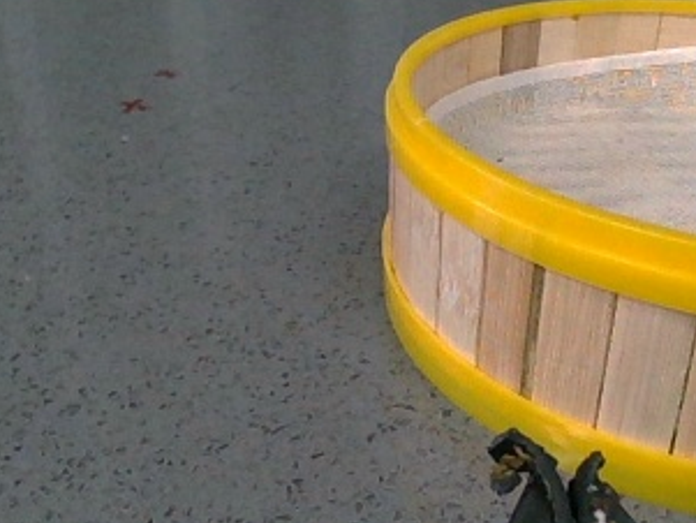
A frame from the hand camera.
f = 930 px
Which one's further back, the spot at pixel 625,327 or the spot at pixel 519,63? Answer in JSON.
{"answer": "spot at pixel 519,63"}
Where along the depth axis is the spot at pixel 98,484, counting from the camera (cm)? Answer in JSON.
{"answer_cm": 21.4}
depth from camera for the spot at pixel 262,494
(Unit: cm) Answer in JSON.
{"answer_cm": 20.9}
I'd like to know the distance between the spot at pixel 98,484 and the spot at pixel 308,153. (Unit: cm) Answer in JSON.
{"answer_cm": 20.2}
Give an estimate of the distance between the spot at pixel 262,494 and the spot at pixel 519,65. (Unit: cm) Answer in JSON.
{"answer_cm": 19.6}
